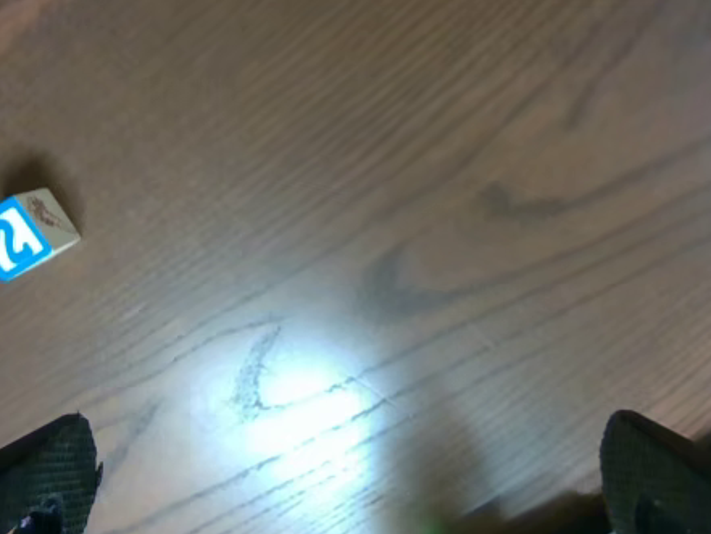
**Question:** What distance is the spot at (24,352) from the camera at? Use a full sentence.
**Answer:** In camera coordinates, the spot at (24,352) has a depth of 27.3cm.

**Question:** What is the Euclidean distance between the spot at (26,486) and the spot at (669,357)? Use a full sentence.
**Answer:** Measured in 3D, the distance from the spot at (26,486) to the spot at (669,357) is 31.8cm.

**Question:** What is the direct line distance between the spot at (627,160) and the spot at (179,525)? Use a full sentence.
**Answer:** Between the spot at (627,160) and the spot at (179,525), the distance is 32.1cm.

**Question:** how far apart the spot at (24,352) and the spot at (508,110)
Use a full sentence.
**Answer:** The segment joining the spot at (24,352) and the spot at (508,110) has a length of 28.0cm.

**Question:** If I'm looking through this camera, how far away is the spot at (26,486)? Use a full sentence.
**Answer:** By my estimate, the spot at (26,486) is 7.4cm from the camera.

